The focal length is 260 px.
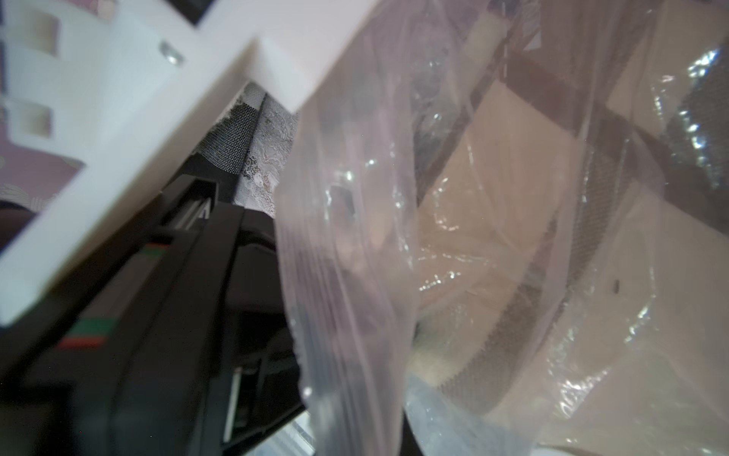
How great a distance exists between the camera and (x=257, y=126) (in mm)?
306

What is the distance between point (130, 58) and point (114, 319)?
0.167ft

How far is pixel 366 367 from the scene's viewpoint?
8.4cm

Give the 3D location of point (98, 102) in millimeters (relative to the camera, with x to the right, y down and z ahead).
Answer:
(-57, -25, 55)

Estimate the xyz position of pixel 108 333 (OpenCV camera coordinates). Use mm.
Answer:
(-50, 20, 50)

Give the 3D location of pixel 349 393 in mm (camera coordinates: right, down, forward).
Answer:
(-4, 45, 73)

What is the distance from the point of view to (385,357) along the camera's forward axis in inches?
4.58

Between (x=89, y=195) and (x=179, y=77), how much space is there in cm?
2.9

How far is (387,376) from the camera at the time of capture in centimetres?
8.6

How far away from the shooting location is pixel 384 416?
0.217 ft

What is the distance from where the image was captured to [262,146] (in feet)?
1.00

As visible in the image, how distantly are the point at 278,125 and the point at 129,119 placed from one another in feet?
0.86

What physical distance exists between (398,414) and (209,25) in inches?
3.74

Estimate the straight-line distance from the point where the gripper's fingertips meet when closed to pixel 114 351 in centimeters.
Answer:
7.3

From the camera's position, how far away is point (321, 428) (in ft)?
0.20

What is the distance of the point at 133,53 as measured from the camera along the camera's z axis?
0.176ft

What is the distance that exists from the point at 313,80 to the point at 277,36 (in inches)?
0.40

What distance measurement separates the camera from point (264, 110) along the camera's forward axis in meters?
0.30

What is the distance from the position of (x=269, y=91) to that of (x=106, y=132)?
0.120 feet

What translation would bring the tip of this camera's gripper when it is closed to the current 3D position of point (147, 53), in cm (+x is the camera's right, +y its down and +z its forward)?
(-4.6, -8.4, -4.2)
